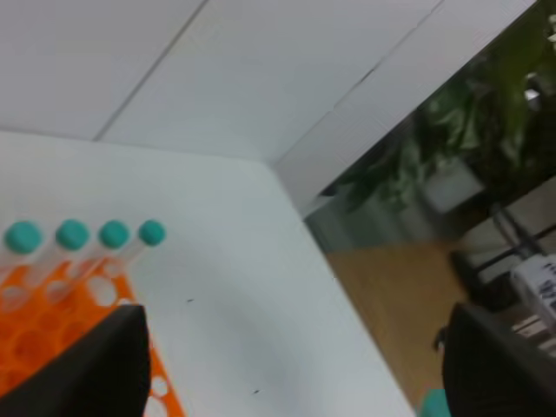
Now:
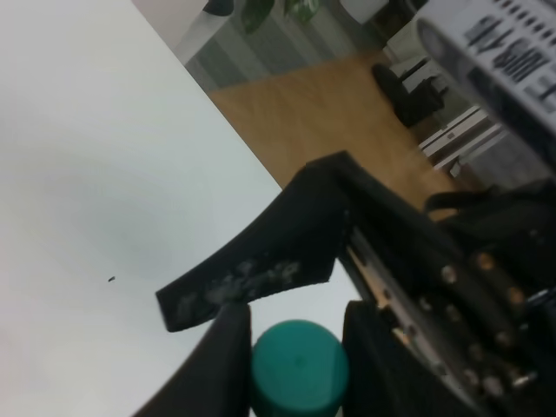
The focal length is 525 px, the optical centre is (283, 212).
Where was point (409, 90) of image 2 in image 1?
[485, 281]
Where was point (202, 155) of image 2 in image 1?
[323, 309]
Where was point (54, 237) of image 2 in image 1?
[229, 350]
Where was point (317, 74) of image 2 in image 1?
[397, 252]
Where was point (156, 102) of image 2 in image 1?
[295, 264]
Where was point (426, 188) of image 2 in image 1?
hidden
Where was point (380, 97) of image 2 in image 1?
[457, 283]
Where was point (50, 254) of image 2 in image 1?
[226, 362]
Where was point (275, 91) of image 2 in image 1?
[358, 263]
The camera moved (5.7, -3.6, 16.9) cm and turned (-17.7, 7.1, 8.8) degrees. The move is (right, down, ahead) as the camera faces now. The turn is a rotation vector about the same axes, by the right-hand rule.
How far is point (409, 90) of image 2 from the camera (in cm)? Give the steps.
Same point in image 1: (485, 281)
Lens distortion: small
With the camera's turn undone = (485, 281) rotated by (17.7, -7.1, -8.8) degrees = (411, 92)
Disparity in x = 411 − 409 = 2 px, too small to triangulate
Depth ≈ 385.4 cm
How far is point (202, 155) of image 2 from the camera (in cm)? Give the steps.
Same point in image 1: (323, 309)
Lens distortion: small
With the camera's turn undone = (323, 309) rotated by (17.7, -7.1, -8.8) degrees = (259, 144)
Disparity in x = 259 − 202 = 57 px
Pixels from centre = 259 − 283 = -24 px
Depth = (focal length × move right − pixels from centre × move ahead) / disparity = (525 × 5.7 − (-24) × 16.9) / 57 = (2992.5 − (-405.6)) / 57 = 3398.1 / 57 = 59.6 cm
